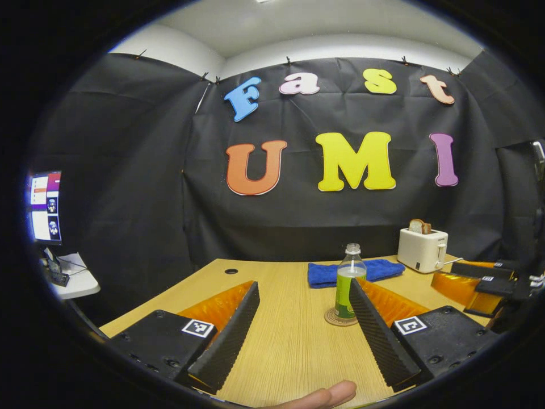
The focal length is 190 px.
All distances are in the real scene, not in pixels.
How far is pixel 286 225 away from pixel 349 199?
28.9 cm

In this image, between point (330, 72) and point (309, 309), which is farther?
point (330, 72)

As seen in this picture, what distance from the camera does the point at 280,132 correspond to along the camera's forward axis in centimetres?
80.6

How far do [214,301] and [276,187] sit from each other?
69.0 centimetres

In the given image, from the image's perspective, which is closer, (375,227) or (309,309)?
(309,309)

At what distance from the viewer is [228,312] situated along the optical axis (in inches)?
3.90

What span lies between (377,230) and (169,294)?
0.803m

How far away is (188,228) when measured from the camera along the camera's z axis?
855mm

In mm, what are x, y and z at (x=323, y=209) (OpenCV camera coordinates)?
(205, 22, 712)

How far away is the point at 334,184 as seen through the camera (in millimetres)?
707

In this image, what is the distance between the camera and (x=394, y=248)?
2.131ft

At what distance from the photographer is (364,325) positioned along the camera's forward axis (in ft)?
0.275

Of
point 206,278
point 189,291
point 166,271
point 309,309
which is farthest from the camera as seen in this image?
point 166,271

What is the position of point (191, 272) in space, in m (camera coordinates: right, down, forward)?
(-0.441, 0.395, 0.831)

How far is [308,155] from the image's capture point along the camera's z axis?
2.473 feet

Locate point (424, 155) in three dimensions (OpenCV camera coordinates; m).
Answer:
(0.688, -0.268, 0.593)

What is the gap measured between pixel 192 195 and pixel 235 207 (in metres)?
0.270

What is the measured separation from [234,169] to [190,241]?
46.1 cm

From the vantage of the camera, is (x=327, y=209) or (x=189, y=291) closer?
(x=189, y=291)

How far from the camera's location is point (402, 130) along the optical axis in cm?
62.6

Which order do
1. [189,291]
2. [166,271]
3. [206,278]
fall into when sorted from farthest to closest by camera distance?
[166,271] → [206,278] → [189,291]

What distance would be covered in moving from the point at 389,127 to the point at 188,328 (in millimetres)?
953

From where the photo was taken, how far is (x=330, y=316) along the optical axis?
0.997 feet
